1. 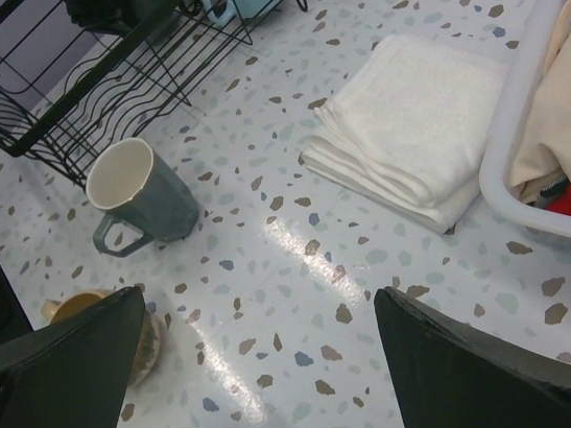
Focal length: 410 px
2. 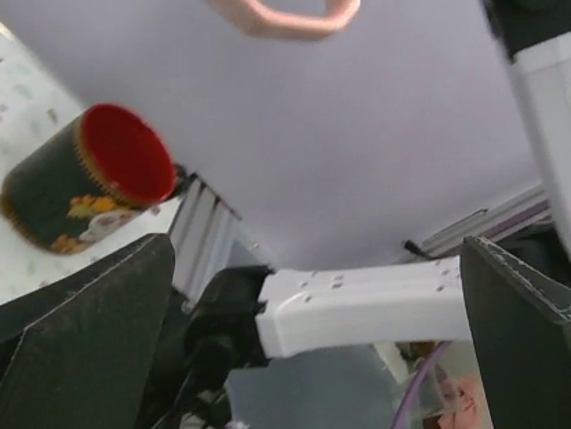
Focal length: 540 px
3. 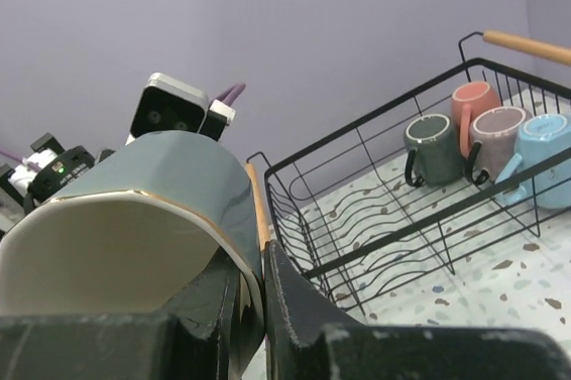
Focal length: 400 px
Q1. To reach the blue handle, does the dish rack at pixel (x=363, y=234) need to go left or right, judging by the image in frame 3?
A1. Right.

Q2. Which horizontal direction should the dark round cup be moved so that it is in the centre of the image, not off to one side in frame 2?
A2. Right.

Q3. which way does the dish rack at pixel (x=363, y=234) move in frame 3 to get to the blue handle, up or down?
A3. Up.

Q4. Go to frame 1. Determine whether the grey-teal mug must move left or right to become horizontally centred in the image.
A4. Right.

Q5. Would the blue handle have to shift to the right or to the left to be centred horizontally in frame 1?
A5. Right.

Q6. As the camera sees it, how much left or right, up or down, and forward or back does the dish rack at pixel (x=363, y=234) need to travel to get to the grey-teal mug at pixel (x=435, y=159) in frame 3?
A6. 10.4 centimetres to the right, 12.9 centimetres up, 6.0 centimetres back.

